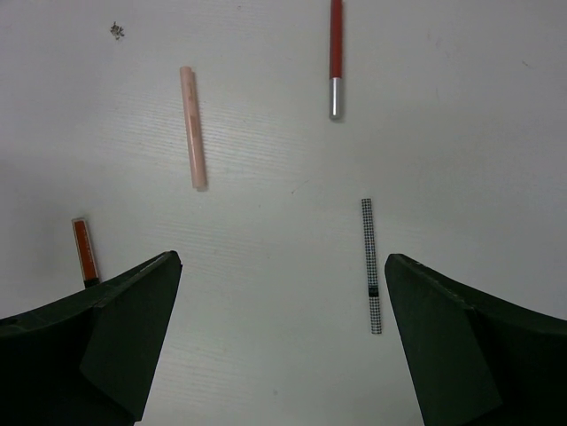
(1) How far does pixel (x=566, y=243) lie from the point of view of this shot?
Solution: 32 cm
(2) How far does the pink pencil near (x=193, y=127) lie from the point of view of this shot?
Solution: 36 cm
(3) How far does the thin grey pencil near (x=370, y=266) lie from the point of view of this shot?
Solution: 33 cm
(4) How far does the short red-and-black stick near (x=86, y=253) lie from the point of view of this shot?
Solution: 36 cm
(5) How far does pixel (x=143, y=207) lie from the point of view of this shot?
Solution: 36 cm
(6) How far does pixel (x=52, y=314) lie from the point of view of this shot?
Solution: 8 cm
